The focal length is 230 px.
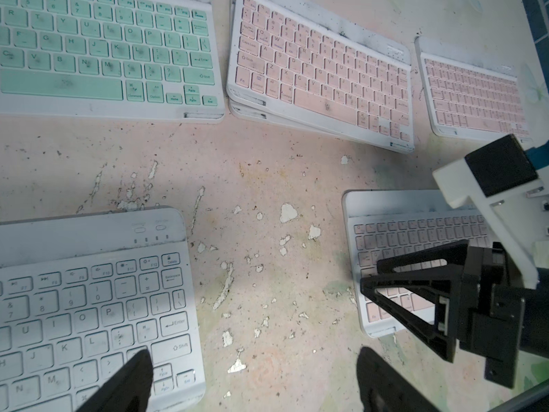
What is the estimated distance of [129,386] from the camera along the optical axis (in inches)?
2.65

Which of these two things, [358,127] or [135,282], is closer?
[135,282]

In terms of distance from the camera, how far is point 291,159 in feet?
0.818

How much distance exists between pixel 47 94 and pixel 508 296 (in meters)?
0.357

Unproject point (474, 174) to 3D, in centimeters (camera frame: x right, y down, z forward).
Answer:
(14.2, -2.0, 17.8)

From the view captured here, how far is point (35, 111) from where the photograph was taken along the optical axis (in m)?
0.167

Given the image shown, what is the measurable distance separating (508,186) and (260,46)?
0.237m

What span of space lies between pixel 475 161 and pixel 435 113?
0.695 ft

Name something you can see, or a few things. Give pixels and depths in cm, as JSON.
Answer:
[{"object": "white keyboard", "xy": [38, 304], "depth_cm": 14.9}, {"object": "skewed pink keyboard", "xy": [321, 72], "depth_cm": 27.3}]

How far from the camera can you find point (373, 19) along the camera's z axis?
34.0 centimetres

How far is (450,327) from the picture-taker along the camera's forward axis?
0.171 metres

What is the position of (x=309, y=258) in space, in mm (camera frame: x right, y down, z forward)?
(35, 50, 237)

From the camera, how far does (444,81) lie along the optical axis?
37.6 centimetres

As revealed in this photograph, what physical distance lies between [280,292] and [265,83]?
19.7 centimetres

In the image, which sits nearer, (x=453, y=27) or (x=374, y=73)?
(x=374, y=73)

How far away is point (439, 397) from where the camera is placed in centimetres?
26.7

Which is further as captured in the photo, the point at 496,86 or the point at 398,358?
the point at 496,86

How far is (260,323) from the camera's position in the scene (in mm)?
206
